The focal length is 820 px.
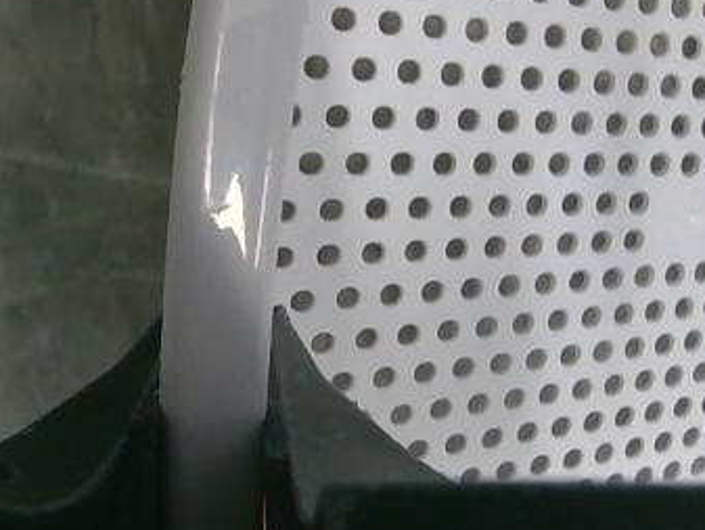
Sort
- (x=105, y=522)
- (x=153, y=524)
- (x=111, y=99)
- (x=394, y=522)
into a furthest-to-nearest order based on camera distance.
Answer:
(x=111, y=99)
(x=153, y=524)
(x=105, y=522)
(x=394, y=522)

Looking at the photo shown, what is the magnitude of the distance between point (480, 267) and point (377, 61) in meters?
0.06

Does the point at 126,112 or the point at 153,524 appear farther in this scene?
the point at 126,112

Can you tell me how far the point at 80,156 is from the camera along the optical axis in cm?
17.4

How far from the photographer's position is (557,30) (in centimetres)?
20.8

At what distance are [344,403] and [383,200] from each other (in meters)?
0.10

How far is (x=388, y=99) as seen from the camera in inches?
7.50

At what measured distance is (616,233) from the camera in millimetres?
228

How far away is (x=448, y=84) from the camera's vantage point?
0.649ft

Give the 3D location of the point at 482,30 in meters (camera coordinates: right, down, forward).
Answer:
(0.031, -0.056, 0.199)

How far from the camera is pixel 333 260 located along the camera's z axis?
7.67 inches

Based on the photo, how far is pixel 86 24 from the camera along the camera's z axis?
6.46 inches

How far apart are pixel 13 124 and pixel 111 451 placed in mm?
108

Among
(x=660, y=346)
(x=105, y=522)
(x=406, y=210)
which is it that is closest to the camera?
(x=105, y=522)

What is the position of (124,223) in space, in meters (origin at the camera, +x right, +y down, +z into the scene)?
(-0.053, -0.010, 0.187)

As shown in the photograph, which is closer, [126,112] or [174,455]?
[174,455]

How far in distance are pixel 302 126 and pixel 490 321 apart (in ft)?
0.25

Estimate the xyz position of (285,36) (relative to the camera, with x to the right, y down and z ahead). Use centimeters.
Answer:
(-0.8, -2.6, 9.4)

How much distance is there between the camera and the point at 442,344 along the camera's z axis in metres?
0.21

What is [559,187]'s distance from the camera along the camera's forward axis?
0.709ft

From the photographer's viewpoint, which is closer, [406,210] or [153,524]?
[153,524]

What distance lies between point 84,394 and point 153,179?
0.10 metres
